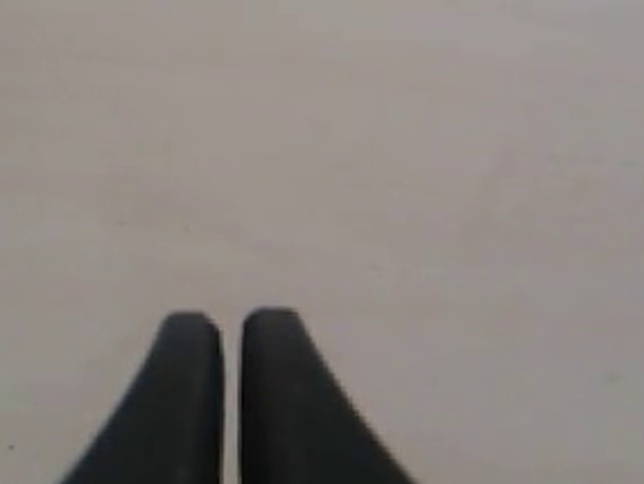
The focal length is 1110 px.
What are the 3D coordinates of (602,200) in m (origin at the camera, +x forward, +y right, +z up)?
(0.428, 0.104, 0.016)

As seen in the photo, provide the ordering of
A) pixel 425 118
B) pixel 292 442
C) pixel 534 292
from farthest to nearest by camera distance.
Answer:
pixel 425 118, pixel 534 292, pixel 292 442

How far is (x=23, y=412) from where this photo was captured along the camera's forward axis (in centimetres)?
31.7

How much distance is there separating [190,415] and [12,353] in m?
0.252

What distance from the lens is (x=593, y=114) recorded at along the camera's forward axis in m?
0.472

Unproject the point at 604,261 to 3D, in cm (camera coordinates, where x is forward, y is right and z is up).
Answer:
(40.2, 9.8, -0.6)

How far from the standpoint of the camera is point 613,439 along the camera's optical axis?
1.126 ft

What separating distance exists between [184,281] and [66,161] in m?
0.073

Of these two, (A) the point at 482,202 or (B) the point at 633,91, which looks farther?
(B) the point at 633,91

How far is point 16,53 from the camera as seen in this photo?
448mm

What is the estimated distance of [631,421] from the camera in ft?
1.146

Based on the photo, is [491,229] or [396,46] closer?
[491,229]

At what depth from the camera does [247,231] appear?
1.269 feet

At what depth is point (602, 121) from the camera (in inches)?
18.44

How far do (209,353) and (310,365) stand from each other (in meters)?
0.011

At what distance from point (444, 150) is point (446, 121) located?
0.78 inches

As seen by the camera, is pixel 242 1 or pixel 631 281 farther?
pixel 242 1

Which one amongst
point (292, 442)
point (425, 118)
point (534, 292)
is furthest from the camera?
point (425, 118)

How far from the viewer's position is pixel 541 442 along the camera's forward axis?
0.338 meters

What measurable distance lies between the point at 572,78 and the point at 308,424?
0.422m

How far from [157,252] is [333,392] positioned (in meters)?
0.281

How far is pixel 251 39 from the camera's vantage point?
1.575ft

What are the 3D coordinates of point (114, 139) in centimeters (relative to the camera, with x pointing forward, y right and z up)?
(41.4, -7.8, 3.8)
